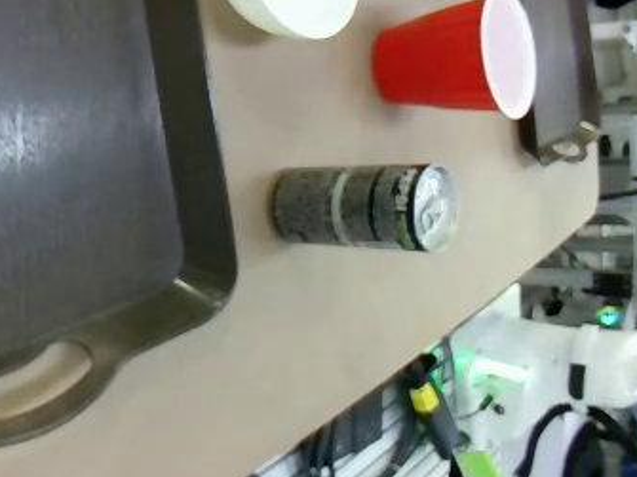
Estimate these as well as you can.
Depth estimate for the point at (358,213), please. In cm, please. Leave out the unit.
40.4
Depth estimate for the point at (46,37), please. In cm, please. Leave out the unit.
30.9
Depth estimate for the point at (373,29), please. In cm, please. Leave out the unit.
53.8
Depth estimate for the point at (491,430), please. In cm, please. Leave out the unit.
100.8
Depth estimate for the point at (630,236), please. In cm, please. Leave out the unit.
234.2
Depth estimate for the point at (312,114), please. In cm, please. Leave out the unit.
48.1
